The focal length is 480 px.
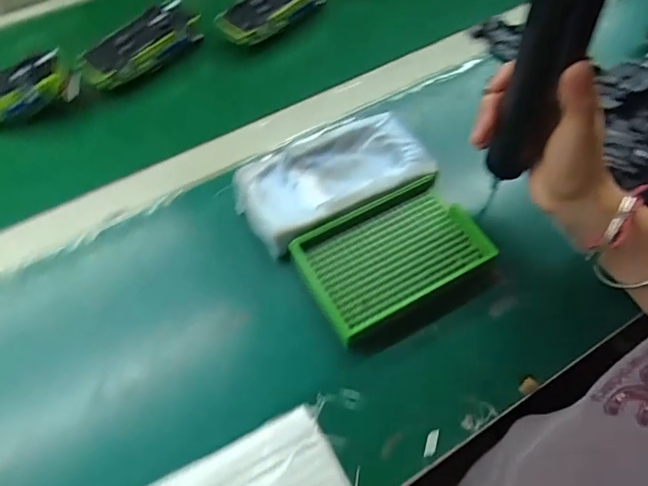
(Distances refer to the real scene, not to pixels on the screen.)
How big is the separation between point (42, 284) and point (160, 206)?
0.120 m

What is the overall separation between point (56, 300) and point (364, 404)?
291 millimetres

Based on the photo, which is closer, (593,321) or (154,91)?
(593,321)

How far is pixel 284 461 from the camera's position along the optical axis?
0.317 metres

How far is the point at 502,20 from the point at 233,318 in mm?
452

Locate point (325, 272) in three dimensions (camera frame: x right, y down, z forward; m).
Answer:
(0.001, 0.023, 0.379)

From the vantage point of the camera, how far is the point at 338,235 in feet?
1.292

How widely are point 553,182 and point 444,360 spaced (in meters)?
0.148

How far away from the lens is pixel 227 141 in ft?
1.518

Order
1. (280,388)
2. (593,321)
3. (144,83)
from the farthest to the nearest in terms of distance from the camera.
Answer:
(144,83)
(280,388)
(593,321)

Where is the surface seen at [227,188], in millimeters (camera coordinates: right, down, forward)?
(-89, -50, 440)

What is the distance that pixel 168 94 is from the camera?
26.45 inches

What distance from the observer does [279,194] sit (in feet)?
1.337

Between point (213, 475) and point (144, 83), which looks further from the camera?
point (144, 83)

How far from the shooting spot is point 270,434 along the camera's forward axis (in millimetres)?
327

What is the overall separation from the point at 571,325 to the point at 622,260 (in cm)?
6.4

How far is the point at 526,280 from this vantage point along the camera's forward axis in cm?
39.0

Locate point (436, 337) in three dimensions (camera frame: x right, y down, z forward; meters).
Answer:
(0.085, 0.071, 0.365)

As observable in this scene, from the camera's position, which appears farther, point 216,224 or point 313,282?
point 216,224

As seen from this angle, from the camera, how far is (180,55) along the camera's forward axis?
0.585 meters

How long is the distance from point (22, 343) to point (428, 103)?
466 millimetres

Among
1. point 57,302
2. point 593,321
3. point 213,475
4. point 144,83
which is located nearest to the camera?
point 213,475

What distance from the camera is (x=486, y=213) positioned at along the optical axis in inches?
15.86
